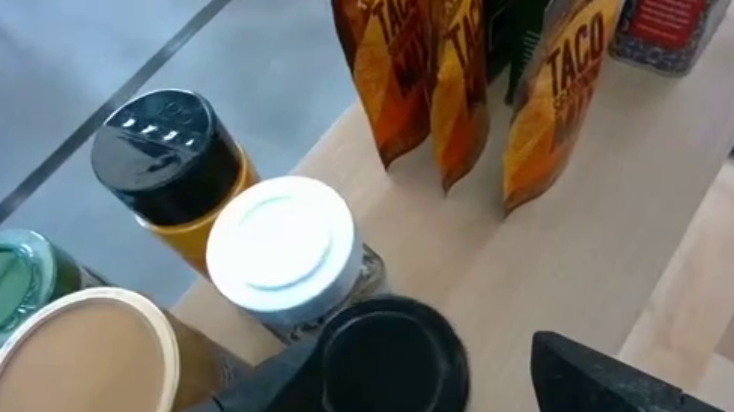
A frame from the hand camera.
1. To keep a napkin apart from the green-lidded jar at (11, 272), which side of the photo, right or left, should it be placed on?
right
2. Seen from the reverse side of a transparent slide of this photo, which side of the black-lidded jar at (169, 160) is the green-lidded jar at (11, 272) on: left or right?
right
3. If tape were laid horizontally from the left edge of the picture, which would it reach using less tape, the black-lidded jar at (169, 160) or the dark round spice can at (390, 345)?
the black-lidded jar
4. When a scanner sweeps this picture from top to bottom, does it reach the tan-lidded jar at (101, 367) later than the black-lidded jar at (169, 160)?
yes
